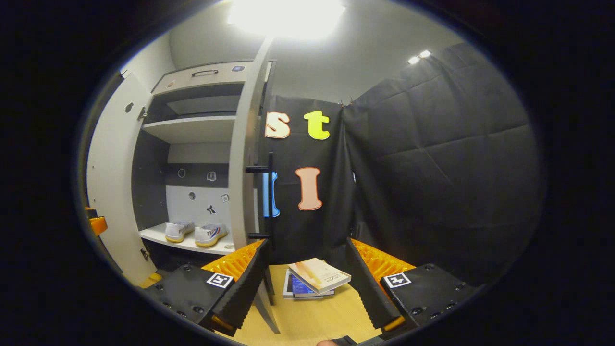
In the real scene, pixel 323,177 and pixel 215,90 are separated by eighty-nine centimetres, point to point.
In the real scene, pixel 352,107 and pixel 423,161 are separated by seventy-six centimetres, point to point.
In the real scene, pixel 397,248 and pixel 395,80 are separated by one hundred seven centimetres, point to point.
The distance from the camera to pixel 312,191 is one hundred four centimetres.
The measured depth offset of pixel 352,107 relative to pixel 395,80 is forty-four centimetres.
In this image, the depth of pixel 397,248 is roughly sixty-five centimetres.
